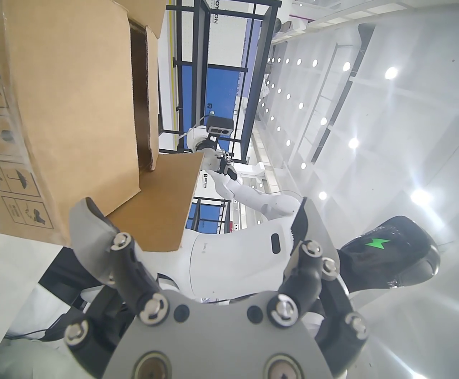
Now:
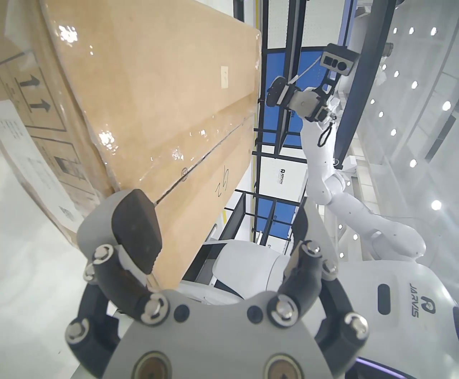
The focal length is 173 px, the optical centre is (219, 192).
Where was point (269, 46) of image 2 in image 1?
[182, 59]
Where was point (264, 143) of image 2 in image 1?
[186, 149]
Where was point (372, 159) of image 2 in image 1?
[275, 164]
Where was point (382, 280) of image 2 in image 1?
[274, 231]
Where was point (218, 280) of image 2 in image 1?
hidden
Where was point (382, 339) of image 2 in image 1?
[278, 271]
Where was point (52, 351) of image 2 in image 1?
out of view
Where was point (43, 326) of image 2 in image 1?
out of view
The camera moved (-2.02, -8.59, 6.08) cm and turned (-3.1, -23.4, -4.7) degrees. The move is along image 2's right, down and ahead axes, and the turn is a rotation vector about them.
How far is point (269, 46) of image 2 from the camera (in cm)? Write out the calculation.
Match in image 1: (182, 59)
Lens distortion: too large to triangulate
Estimated depth ≈ 225.1 cm
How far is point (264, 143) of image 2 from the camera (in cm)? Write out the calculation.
Match in image 1: (186, 149)
Lens distortion: small
With the camera's turn undone = (186, 149) rotated by (3.1, 23.4, 4.7) degrees = (262, 139)
Disparity in y = 139 - 143 = -4 px, too small to triangulate
Estimated depth ≈ 295.9 cm
